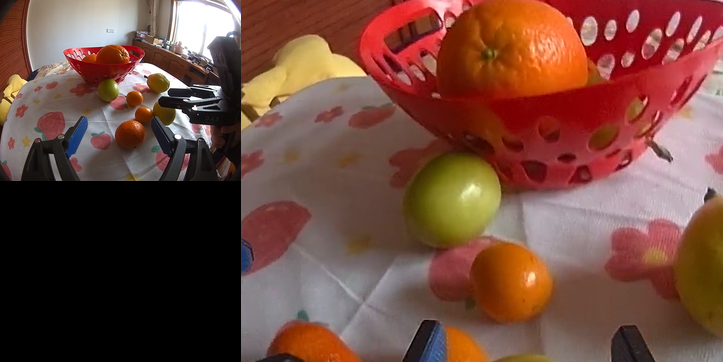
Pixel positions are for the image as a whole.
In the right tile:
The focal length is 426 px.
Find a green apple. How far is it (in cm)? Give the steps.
Location: (451, 199)
Edge pixels: (415, 237), (488, 164)
Apparent size = sqrt((488 - 415)^2 + (237 - 164)^2) = 103 px
Real size ≈ 5.3 cm
Depth = focal length * real size / apparent size = 426 * 5.3 / 103 = 21.9 cm
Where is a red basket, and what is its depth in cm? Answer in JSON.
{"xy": [560, 110], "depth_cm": 17.5}
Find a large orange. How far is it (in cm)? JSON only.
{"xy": [512, 48], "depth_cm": 16.9}
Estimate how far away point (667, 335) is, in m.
0.18
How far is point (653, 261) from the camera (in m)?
0.21
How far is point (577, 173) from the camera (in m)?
0.24
